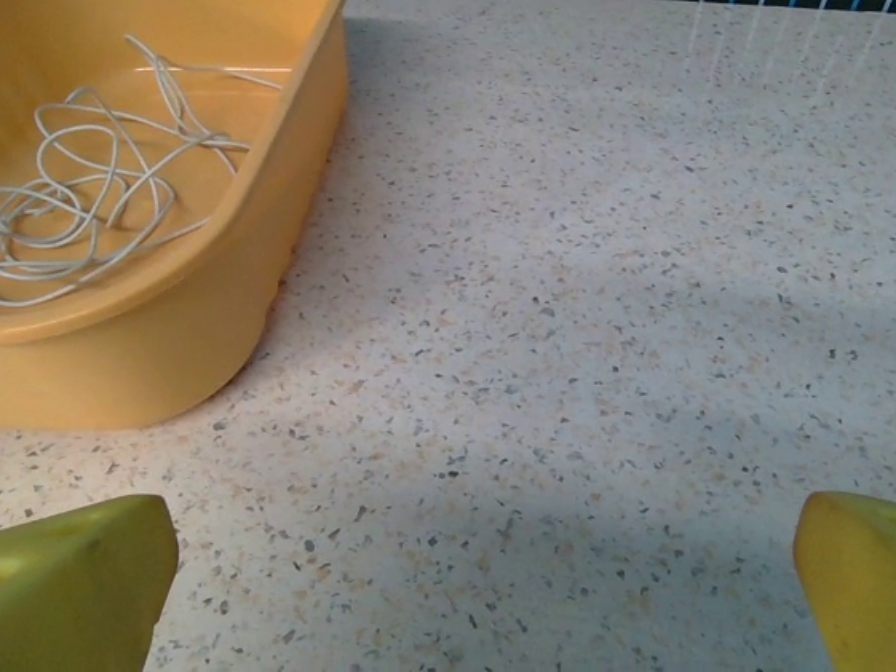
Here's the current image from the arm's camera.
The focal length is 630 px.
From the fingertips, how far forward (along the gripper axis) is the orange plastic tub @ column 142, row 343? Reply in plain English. The forward distance from the fingertips along the gripper's pointing direction to the orange plastic tub @ column 142, row 343 is 7.2 cm.
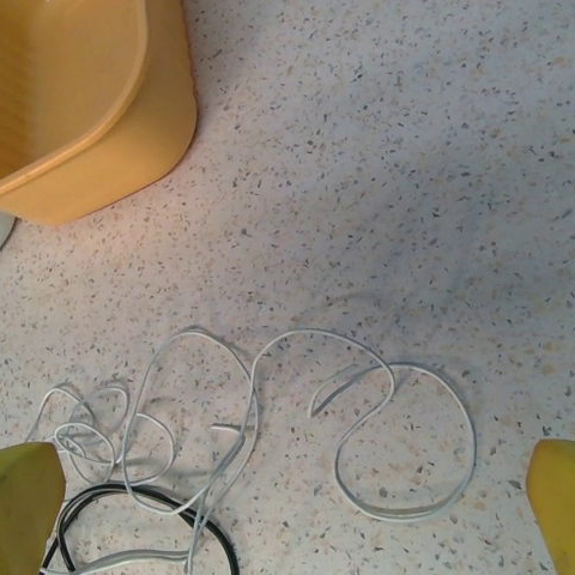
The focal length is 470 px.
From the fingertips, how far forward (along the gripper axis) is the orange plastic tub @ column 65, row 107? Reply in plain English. The forward distance from the fingertips along the gripper's pointing direction to the orange plastic tub @ column 65, row 107 is 29.8 cm.
